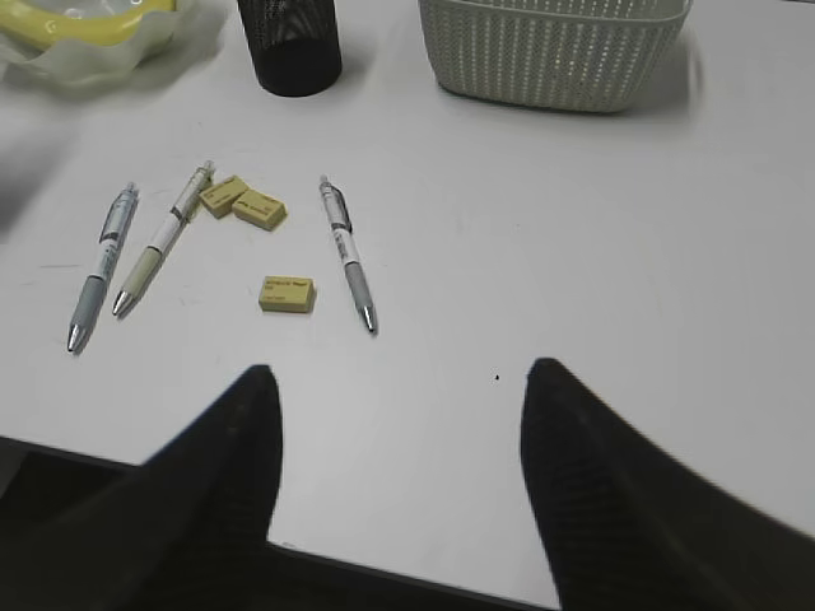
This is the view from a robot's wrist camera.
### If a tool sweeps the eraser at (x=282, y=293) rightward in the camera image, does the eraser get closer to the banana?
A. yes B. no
B.

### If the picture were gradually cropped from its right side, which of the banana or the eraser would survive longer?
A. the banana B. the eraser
A.

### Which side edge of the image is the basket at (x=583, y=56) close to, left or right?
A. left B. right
B.

